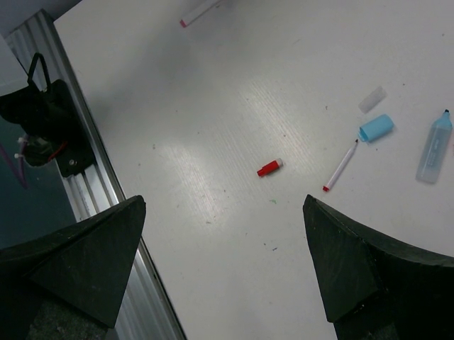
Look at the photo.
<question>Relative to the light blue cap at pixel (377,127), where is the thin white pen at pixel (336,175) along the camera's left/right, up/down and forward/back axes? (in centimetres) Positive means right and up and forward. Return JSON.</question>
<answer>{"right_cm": -5.2, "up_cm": -6.7, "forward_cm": 1.5}</answer>
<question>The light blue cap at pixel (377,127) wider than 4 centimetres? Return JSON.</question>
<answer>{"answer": false}</answer>
